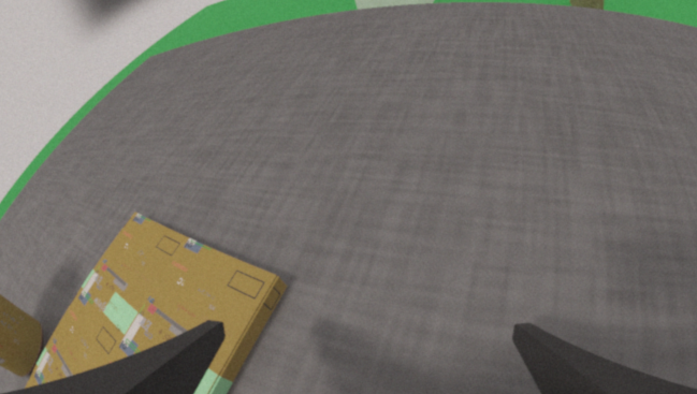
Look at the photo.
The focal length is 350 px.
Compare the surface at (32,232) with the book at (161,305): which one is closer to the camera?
I'd say the book at (161,305).
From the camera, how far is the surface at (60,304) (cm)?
Looks like 21.1 cm.
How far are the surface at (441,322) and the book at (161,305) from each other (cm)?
It's about 14.9 cm.
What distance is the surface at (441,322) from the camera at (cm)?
It's 13.9 cm away.
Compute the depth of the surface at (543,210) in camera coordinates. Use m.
Around 0.159 m.
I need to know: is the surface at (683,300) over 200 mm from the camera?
No.
